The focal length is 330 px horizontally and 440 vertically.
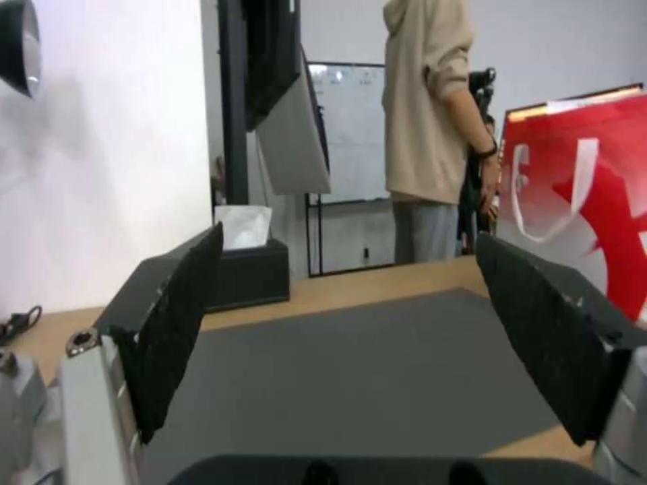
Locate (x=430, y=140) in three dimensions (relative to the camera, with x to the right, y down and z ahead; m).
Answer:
(0.421, -0.302, 1.275)

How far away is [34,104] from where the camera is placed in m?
0.703

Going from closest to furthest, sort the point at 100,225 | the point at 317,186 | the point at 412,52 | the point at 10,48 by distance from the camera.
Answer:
1. the point at 10,48
2. the point at 100,225
3. the point at 412,52
4. the point at 317,186

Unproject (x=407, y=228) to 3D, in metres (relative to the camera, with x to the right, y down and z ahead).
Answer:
(0.389, -0.051, 1.511)

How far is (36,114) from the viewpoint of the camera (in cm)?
70.6

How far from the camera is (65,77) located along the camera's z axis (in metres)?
0.714

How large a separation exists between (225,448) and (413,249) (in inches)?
48.74

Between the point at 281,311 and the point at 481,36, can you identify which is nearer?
the point at 281,311

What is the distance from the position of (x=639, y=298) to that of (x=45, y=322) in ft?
3.733

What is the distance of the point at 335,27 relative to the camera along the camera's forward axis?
2.978 meters

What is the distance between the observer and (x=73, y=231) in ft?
2.469

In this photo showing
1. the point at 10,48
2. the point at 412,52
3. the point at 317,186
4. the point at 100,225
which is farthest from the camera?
the point at 317,186

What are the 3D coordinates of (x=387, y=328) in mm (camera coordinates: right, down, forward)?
(117, 116, 597)

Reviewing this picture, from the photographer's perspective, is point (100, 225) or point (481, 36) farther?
point (481, 36)

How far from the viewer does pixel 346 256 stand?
10.808ft

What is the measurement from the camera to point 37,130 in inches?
27.95

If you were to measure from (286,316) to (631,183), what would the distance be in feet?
2.017

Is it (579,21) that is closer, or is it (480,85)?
(480,85)

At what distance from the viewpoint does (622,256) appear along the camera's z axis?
51.9cm

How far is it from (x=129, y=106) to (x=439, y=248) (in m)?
1.145

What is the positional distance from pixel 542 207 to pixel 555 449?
14.76 inches

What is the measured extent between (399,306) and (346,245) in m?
2.589

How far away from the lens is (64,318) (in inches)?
28.62
